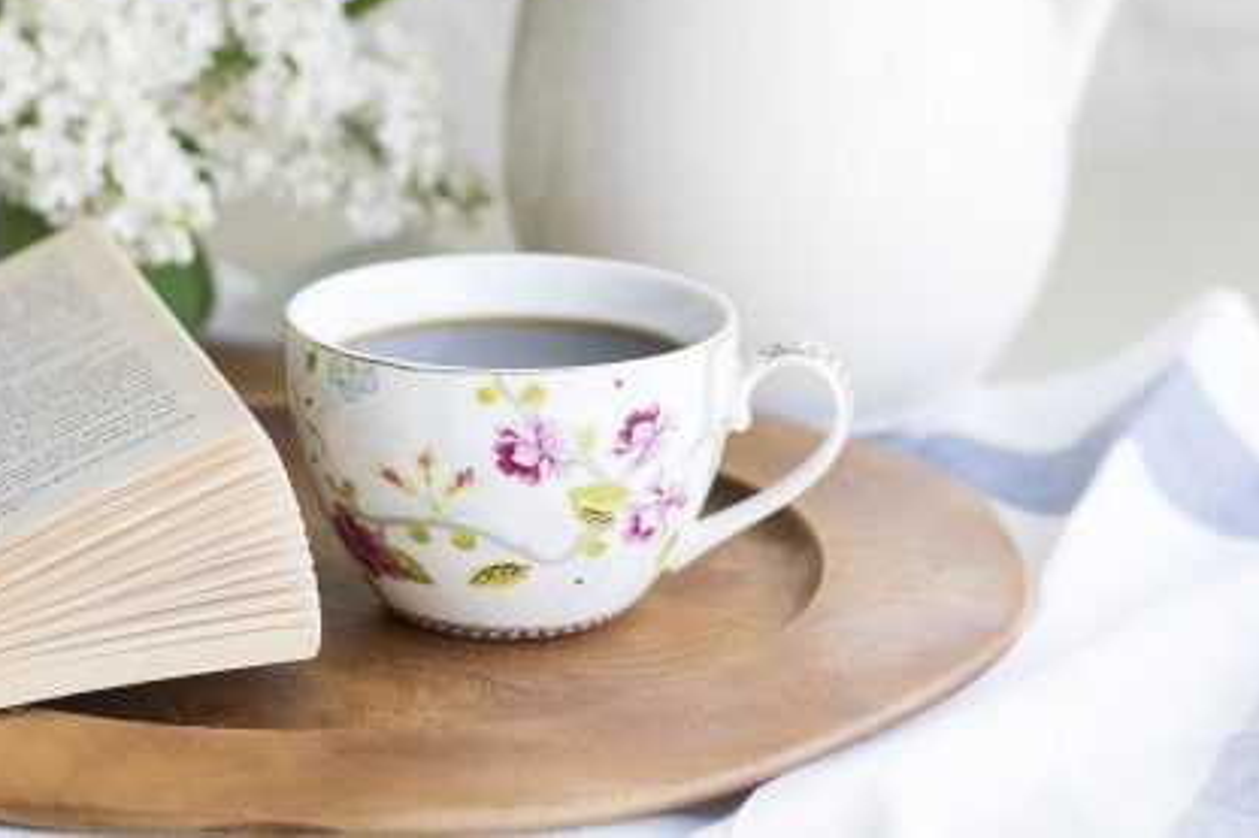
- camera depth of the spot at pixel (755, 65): 0.985 m
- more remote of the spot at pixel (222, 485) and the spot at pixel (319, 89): The spot at pixel (319, 89)
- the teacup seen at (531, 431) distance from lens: 0.833 m
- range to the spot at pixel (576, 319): 0.901 m
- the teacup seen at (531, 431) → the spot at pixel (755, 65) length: 0.180 m
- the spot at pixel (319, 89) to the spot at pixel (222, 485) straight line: 0.221 m
